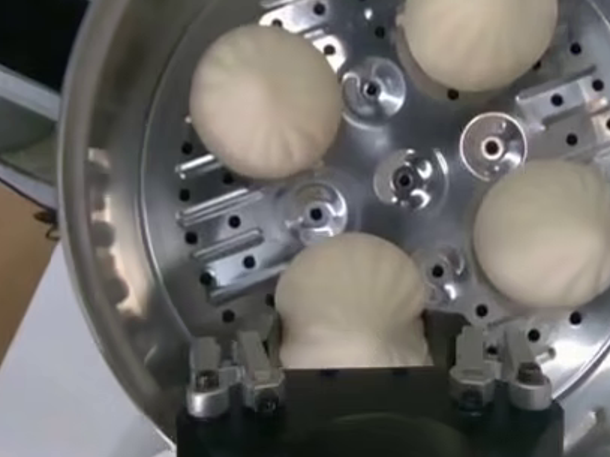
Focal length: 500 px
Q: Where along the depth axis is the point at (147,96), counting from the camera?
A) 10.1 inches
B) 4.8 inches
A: A
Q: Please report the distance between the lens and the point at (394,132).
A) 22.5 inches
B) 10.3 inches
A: B
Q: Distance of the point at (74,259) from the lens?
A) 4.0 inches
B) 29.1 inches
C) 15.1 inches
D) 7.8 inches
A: D
